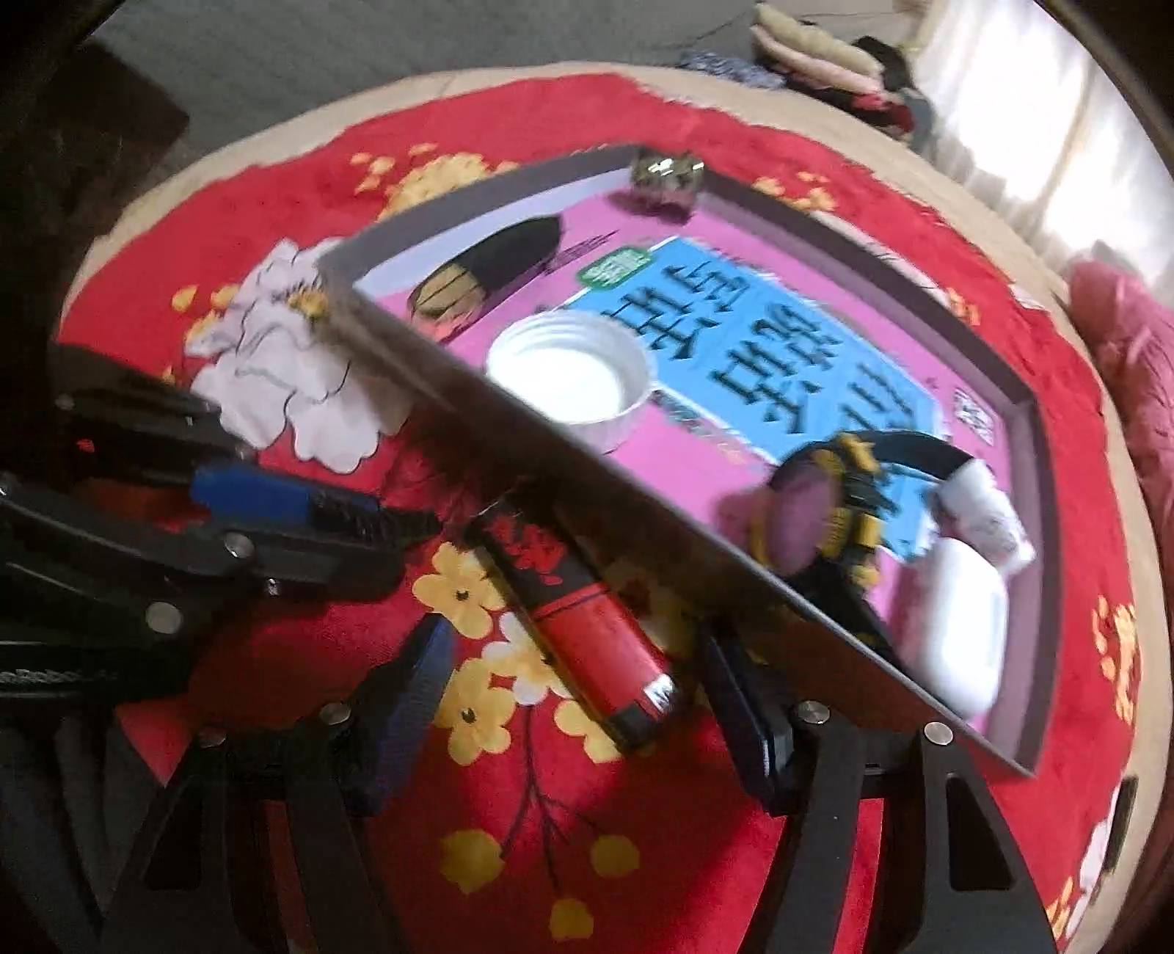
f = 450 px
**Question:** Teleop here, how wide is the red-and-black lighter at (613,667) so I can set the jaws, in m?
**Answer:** Maybe 0.022m.

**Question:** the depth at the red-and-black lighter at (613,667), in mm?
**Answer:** The red-and-black lighter at (613,667) sits about 108mm away.

